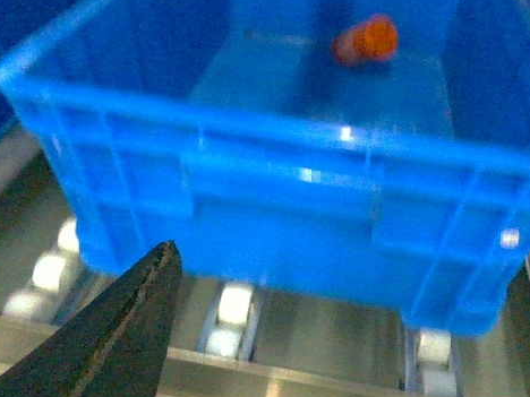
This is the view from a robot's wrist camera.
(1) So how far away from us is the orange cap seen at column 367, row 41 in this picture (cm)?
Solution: About 53.3 centimetres.
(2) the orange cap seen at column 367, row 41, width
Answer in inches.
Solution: About 1.9 inches across.
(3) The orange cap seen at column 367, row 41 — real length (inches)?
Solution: It measures roughly 3.3 inches.
